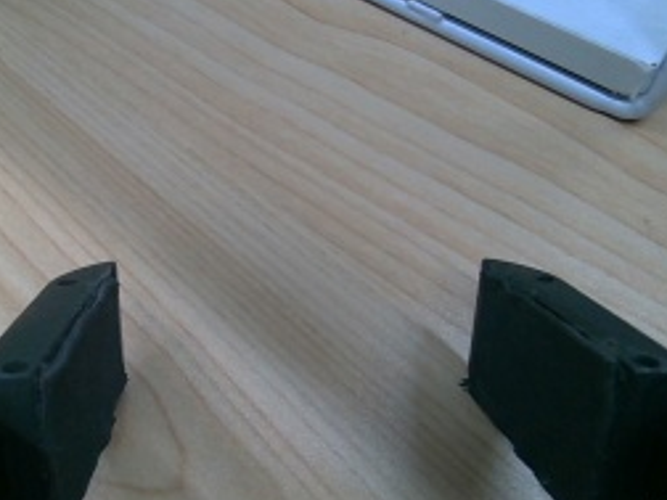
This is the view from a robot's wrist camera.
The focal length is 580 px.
**Question:** I want to know how far the spot at 170,25 is from the camera.
(1) 184 mm (2) 84 mm
**Answer:** (1) 184 mm

**Question:** Is the spot at 104,390 or the spot at 371,435 the nearer one?
(1) the spot at 104,390 (2) the spot at 371,435
**Answer:** (1) the spot at 104,390

**Question:** camera to the spot at 625,279 distance pls
(1) 215 mm (2) 110 mm (3) 154 mm
**Answer:** (3) 154 mm

**Question:** Please compute the straight-line distance between the spot at 202,236 and the spot at 483,88.
(1) 187 mm (2) 100 mm
**Answer:** (2) 100 mm

**Question:** What is the distance between the camera and the spot at 117,369?
(1) 52 mm (2) 31 mm (3) 88 mm
**Answer:** (3) 88 mm

**Question:** Determine whether the spot at 483,88 is positioned at a distance of less than 110 mm from the camera.
(1) No (2) Yes
**Answer:** (1) No

**Question:** I'd like the distance from the camera to the spot at 202,236.
(1) 74 mm (2) 275 mm (3) 39 mm (4) 143 mm
**Answer:** (4) 143 mm

